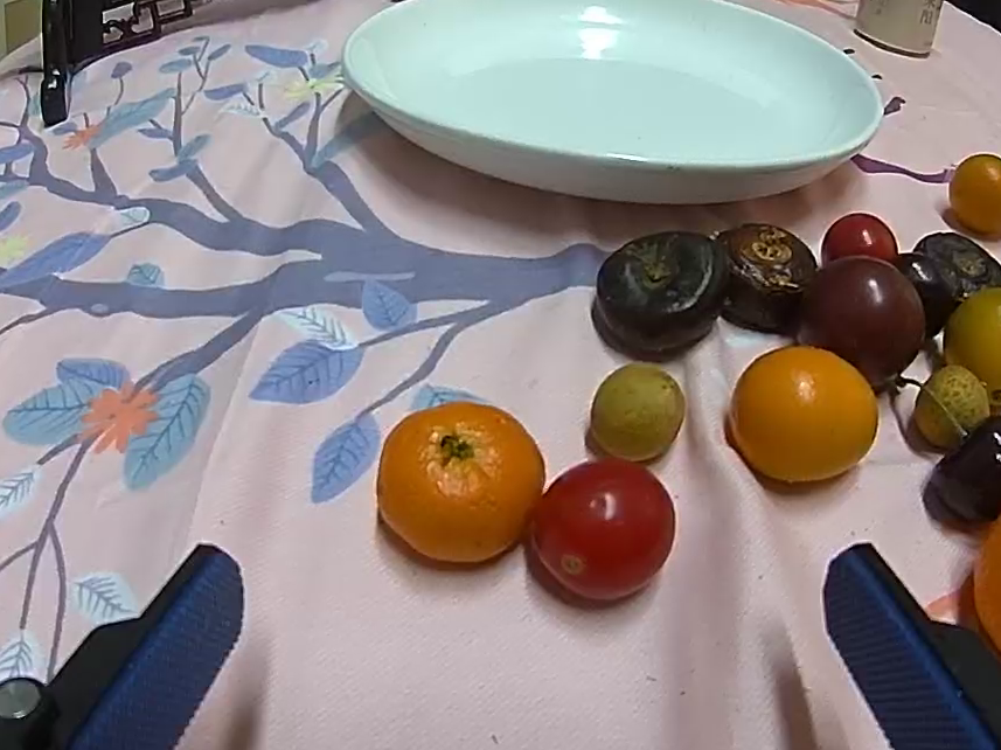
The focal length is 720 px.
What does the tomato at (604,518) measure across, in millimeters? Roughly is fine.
31 millimetres
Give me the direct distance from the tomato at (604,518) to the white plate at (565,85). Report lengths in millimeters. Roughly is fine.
266 millimetres
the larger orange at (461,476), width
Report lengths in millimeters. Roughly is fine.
36 millimetres
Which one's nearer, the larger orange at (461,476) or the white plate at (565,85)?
the larger orange
